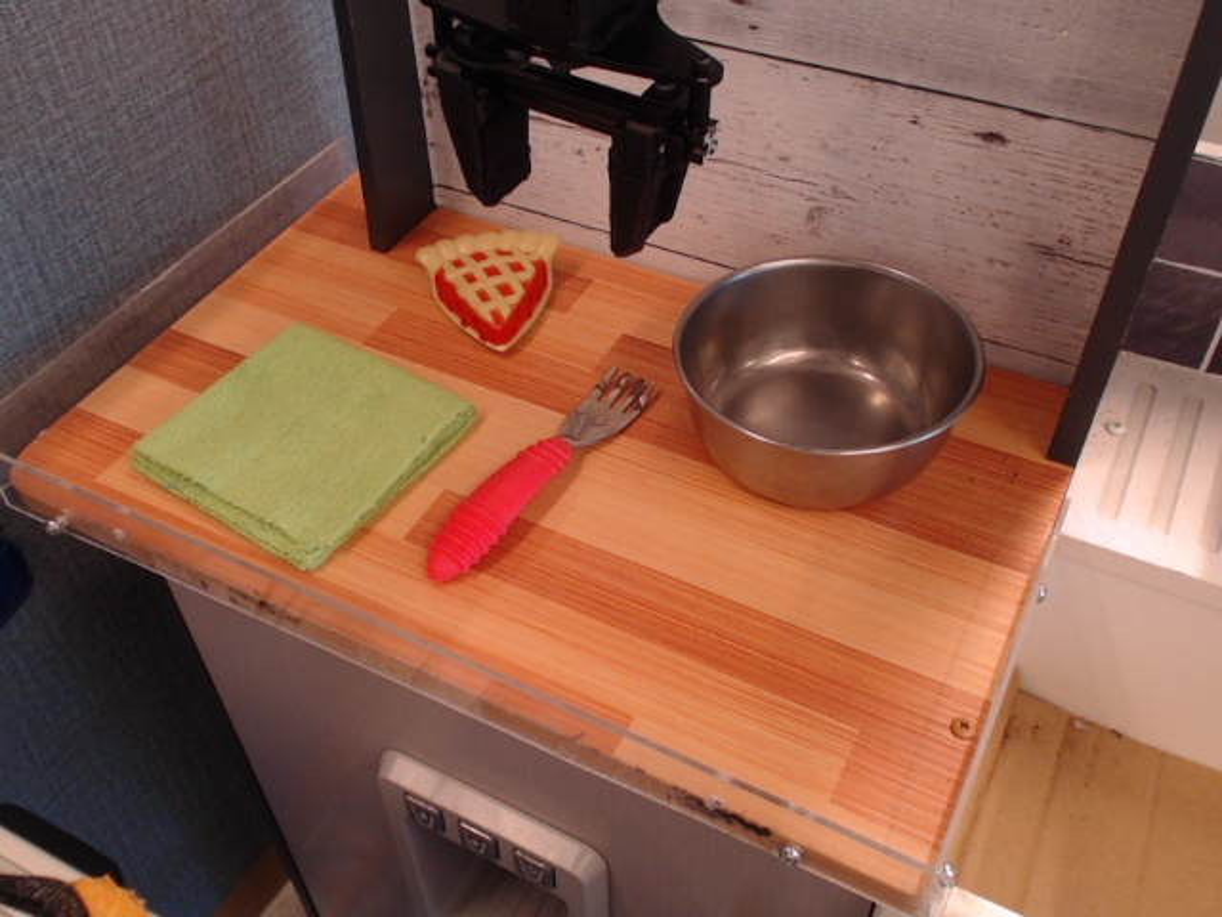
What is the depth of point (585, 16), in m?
0.327
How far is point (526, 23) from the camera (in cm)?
33.8
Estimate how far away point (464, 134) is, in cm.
37.6
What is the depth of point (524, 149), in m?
0.404
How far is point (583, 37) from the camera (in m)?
0.332
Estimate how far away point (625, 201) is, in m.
0.360
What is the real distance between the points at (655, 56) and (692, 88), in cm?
1.4
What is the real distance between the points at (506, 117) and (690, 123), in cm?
7.5
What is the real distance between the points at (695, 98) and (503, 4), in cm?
7.1
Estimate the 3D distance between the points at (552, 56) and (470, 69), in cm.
3.8
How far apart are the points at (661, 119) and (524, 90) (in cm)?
5.2
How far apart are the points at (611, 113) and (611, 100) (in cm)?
0.4
